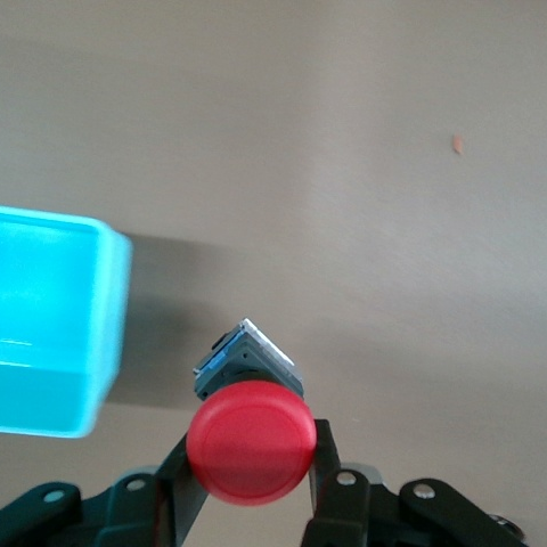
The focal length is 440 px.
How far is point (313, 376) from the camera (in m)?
0.30
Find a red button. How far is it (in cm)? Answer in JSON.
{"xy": [252, 435], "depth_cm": 12.8}
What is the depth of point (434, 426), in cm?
30.7
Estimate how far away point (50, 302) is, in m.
0.27
